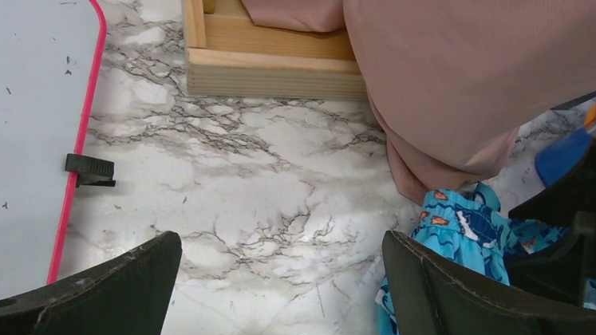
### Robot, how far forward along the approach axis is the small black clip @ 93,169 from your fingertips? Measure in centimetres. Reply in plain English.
Depth-wise, along the approach, the small black clip @ 93,169 lies in front of the fingers by 9.9 centimetres.

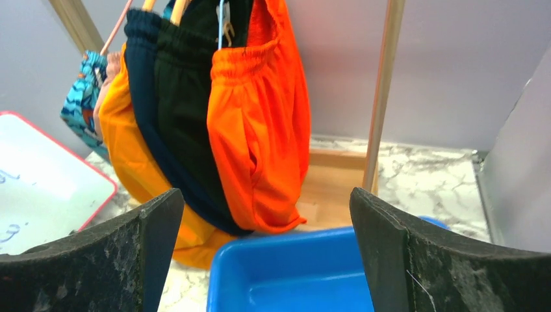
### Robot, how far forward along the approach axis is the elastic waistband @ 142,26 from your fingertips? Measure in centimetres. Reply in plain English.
Depth-wise, along the approach, the elastic waistband @ 142,26 lies in front of the fingers by 22.6 centimetres.

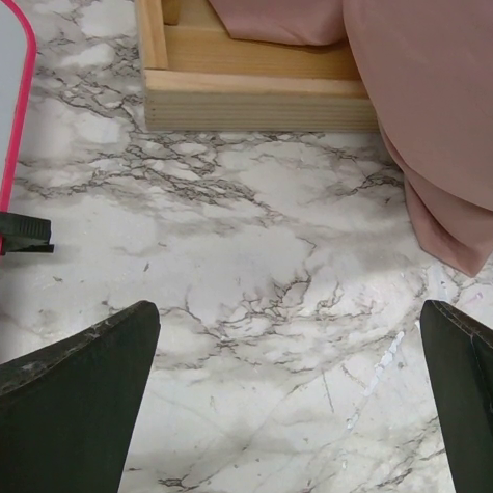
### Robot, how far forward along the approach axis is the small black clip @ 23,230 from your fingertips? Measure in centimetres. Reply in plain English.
Depth-wise, along the approach, the small black clip @ 23,230 lies in front of the fingers by 9.1 centimetres.

